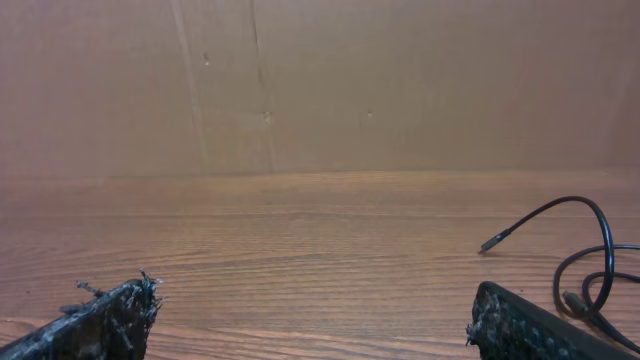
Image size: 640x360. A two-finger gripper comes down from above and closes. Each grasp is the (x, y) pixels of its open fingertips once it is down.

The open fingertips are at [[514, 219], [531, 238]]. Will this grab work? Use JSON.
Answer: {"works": true}

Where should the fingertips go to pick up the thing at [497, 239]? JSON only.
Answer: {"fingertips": [[511, 217], [539, 238]]}

